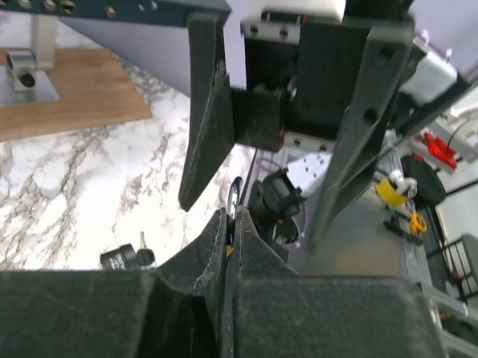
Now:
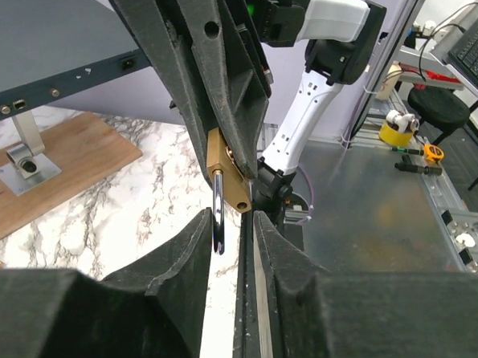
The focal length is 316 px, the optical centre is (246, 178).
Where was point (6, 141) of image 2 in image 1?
[5, 41]
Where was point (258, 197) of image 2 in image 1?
[258, 206]
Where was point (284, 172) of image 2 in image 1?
[302, 193]
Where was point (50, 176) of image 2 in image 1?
[44, 99]
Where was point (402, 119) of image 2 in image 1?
[404, 182]
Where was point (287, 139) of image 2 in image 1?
[318, 161]
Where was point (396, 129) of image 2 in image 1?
[394, 189]
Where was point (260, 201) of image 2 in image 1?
[259, 211]
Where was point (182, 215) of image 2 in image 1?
[175, 196]
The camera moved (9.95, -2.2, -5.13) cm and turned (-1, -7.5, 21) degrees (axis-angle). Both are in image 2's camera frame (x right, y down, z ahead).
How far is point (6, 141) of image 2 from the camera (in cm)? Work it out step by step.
In image 1: (5, 41)
Lens distortion: small
Corrected for the turn = (5, 41) rotated by (1, 7.5, -21) degrees = (33, 128)
Parallax in x = 33 - 6 = 27 px
Pixels from centre = 33 - 246 = -213 px
Depth = (focal length * move right - pixels from centre * move ahead) / parallax = (316 * 9.95 - (-213) * (-5.13)) / 27 = (3144.2 - 1092.69) / 27 = 2051.51 / 27 = 76.0 cm
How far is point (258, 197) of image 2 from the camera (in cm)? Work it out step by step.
In image 1: (258, 206)
Lens distortion: small
Corrected for the turn = (258, 206) rotated by (1, 7.5, -21) degrees = (307, 187)
Parallax in x = 307 - 258 = 49 px
Pixels from centre = 307 - 246 = 61 px
Depth = (focal length * move right - pixels from centre * move ahead) / parallax = (316 * 9.95 - 61 * (-5.13)) / 49 = (3144.2 - (-312.93)) / 49 = 3457.13 / 49 = 70.6 cm
